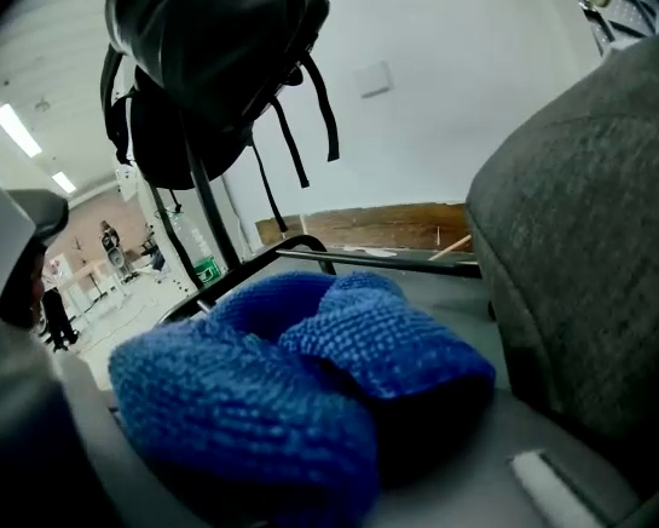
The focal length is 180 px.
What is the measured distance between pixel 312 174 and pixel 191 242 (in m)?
0.46

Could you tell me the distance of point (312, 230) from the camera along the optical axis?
74.7cm

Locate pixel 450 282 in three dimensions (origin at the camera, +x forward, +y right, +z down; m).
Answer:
(0.368, 0.276, 0.044)

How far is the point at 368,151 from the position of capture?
48.4 cm

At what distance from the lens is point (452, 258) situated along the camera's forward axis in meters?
0.42

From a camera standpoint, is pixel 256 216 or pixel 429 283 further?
pixel 256 216

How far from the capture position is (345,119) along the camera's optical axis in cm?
46.9

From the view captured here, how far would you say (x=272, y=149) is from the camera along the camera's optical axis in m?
0.68

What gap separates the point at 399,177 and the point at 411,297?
0.34 m

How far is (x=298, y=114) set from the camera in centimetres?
54.2

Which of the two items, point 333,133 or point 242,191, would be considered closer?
point 333,133

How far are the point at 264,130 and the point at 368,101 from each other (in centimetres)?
47.2

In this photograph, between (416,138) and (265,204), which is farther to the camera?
(265,204)

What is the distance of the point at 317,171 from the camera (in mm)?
612

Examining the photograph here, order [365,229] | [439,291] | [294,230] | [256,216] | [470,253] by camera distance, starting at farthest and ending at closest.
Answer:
1. [256,216]
2. [294,230]
3. [365,229]
4. [470,253]
5. [439,291]

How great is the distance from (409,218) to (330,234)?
1.000 feet

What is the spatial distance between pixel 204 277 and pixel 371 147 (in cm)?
58.9

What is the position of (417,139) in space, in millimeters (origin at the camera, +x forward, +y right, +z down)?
(395, 229, -328)

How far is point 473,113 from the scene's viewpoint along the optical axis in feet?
0.93

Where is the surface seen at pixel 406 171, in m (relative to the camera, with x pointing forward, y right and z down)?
(0.452, 0.214, -0.259)

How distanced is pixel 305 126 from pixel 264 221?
20.22 inches

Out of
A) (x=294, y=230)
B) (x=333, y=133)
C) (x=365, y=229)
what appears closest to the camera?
(x=333, y=133)

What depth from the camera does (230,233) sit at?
1031mm
